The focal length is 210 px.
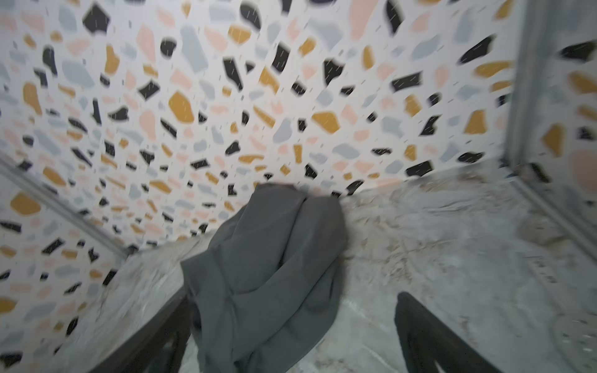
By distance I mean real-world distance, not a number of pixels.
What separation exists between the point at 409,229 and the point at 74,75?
746 millimetres

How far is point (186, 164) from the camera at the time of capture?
0.553m

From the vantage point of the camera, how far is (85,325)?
590 millimetres

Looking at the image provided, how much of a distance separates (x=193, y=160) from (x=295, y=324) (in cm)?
43.1

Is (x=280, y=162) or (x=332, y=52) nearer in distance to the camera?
(x=332, y=52)

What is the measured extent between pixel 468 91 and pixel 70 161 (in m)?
0.967

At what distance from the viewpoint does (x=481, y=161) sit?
0.440 m

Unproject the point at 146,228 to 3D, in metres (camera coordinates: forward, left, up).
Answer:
(0.725, 0.509, -0.143)

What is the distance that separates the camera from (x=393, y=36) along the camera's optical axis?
0.353 metres

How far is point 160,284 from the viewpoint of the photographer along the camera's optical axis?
583mm

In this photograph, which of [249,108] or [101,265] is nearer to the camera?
[249,108]

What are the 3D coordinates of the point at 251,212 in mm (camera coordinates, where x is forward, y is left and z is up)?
(445, 89, -56)

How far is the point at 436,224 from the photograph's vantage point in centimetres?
37.8

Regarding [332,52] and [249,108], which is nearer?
[332,52]

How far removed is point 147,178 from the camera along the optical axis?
592mm

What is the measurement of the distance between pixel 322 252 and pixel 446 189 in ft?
0.935

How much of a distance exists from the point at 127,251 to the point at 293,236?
768mm

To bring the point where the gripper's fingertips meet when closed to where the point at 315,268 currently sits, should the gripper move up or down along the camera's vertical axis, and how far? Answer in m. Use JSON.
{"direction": "down", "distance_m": 0.080}

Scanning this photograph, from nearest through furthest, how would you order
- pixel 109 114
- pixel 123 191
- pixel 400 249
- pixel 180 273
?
1. pixel 400 249
2. pixel 109 114
3. pixel 180 273
4. pixel 123 191

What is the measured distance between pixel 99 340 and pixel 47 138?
502 millimetres

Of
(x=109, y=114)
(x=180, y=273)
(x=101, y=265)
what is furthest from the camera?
(x=101, y=265)

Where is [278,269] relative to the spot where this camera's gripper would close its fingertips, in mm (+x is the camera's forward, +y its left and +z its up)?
(259, 24, -84)

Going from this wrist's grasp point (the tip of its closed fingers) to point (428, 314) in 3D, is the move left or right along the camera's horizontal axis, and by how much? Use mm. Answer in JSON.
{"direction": "right", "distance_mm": 51}

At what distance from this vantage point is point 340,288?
358 millimetres

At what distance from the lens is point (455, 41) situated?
34.6 centimetres

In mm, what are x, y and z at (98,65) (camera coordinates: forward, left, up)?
(428, 402, 229)

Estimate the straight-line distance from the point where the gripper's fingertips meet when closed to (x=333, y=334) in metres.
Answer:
0.288
